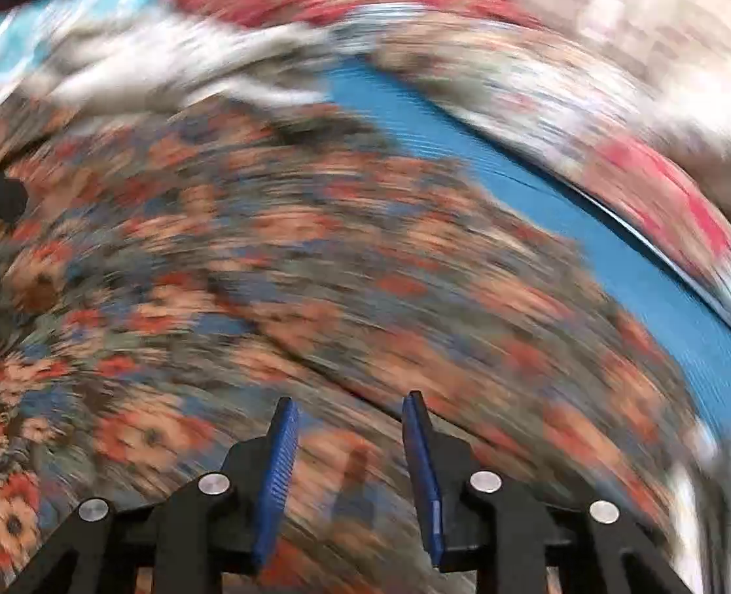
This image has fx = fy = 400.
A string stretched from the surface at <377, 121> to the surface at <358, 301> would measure three hundred sixteen millimetres.
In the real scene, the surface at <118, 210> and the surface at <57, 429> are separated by one hundred fifty-seven millimetres, point to point.
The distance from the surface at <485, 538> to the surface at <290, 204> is two hundred thirty-nine millimetres.
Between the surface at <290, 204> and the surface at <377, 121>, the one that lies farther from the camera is the surface at <377, 121>.
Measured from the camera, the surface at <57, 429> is one hundred twenty-nine millimetres away.
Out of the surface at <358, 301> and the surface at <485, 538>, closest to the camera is the surface at <485, 538>.
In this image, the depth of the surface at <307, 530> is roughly one hundred thirty-five millimetres.
